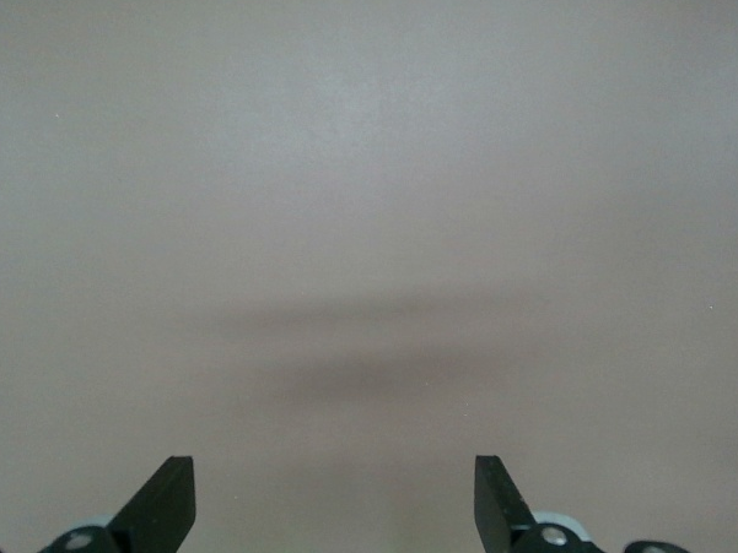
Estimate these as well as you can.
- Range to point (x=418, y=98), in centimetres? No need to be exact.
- approximately 56 centimetres
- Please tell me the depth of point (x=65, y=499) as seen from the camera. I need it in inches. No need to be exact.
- approximately 26 inches
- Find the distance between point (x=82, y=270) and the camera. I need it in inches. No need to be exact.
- approximately 23 inches
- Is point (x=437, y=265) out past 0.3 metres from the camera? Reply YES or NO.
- YES
